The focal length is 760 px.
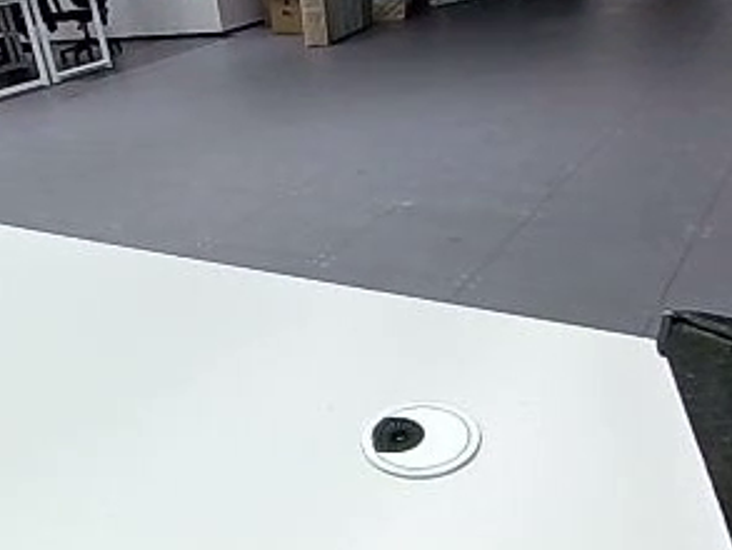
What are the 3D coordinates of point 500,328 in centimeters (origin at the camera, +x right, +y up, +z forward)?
(8.1, -3.3, 47.3)

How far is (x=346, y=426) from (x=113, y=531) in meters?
0.129

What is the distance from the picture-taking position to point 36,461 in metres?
0.402

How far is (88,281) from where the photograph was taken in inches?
24.25

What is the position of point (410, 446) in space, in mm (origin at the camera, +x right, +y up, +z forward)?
(22, -86, 383)

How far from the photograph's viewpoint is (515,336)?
1.525ft

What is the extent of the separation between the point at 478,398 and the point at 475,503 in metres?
0.078

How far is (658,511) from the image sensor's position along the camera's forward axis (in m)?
0.331

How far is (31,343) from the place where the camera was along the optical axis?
526mm

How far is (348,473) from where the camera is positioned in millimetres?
368

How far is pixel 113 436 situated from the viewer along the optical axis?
16.32 inches

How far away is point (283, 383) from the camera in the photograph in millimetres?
444

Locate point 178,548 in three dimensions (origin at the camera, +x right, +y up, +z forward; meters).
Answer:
(-0.085, -0.124, 0.333)

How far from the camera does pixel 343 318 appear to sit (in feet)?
1.666

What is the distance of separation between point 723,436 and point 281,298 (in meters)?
0.467
